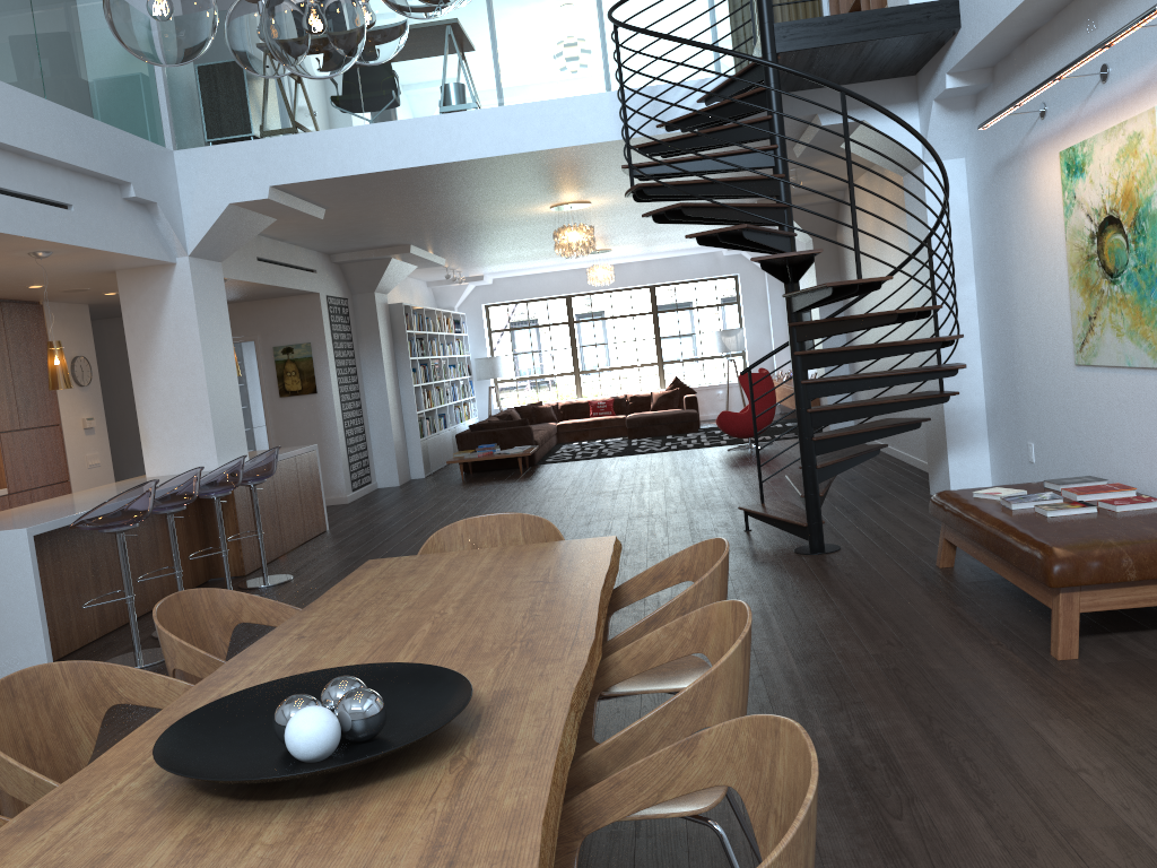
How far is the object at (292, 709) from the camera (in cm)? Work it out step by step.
Endpoints: (276, 734), (316, 698)
True size ≈ 10.4 cm
Size in the image = √((316 − 276)² + (734 − 698)²) = 54 px
Focal length ≈ 1000 px
Depth = focal length × true size / size in the image = 1000 × 10.4 / 54 = 192.6 cm
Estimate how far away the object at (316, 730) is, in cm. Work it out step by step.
Endpoints: (312, 705), (312, 762)
True size ≈ 10.4 cm
Size in the image = 762 − 705 = 57 px
Depth = focal length × true size / size in the image = 1000 × 10.4 / 57 = 182.5 cm
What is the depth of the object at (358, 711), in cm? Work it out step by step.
Endpoints: (361, 687), (361, 742)
True size ≈ 10.3 cm
Size in the image = 742 − 687 = 55 px
Depth = focal length × true size / size in the image = 1000 × 10.3 / 55 = 187.3 cm
